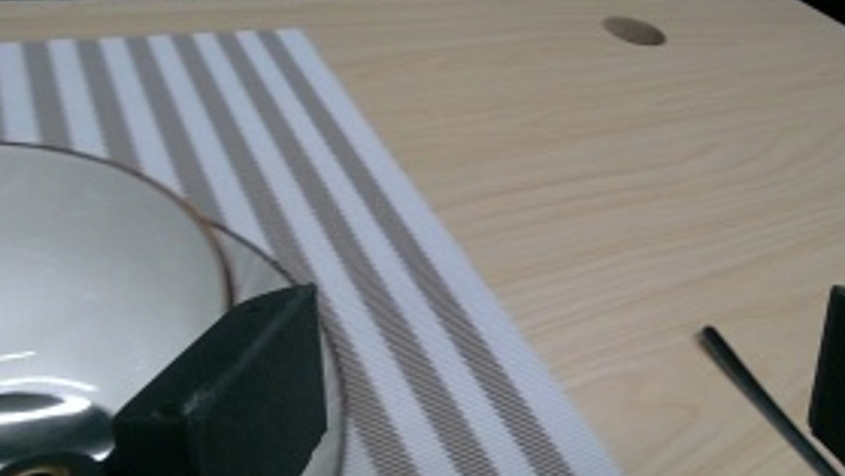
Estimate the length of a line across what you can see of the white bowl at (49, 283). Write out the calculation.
Real size: about 6.2 cm
Edges: (49, 150), (49, 392)
Apparent size = 392 - 150 = 242 px
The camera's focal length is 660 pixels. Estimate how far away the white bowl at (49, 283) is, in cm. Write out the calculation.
Depth = focal length * real size / apparent size = 660 * 6.2 / 242 = 16.9 cm
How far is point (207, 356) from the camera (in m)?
0.07
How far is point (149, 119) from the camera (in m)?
0.30
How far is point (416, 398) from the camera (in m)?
0.22
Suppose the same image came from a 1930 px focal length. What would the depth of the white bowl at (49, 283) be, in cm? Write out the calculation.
Depth = focal length * real size / apparent size = 1930 * 6.2 / 242 = 49.4 cm
